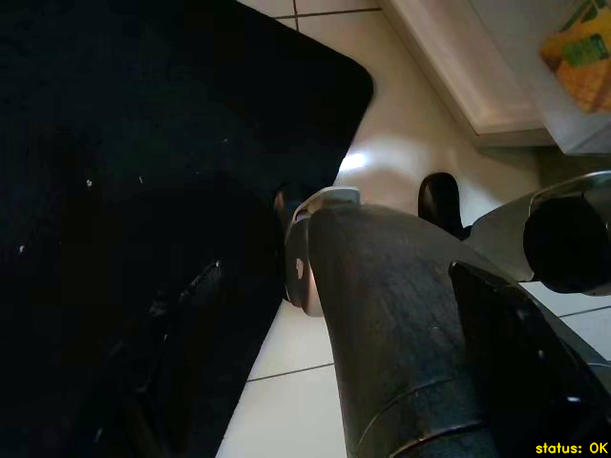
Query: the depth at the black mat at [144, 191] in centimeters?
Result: 56cm
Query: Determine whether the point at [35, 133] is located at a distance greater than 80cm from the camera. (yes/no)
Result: No
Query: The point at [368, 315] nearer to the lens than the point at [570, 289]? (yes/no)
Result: Yes
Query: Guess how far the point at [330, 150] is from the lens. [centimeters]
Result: 60cm
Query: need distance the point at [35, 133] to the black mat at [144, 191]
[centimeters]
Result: 16cm
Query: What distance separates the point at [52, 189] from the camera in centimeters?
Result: 54cm
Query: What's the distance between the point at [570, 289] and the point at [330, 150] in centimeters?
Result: 38cm
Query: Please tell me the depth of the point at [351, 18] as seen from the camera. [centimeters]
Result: 57cm
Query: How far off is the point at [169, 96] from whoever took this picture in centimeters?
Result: 55cm
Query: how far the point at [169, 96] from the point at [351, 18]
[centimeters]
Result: 30cm
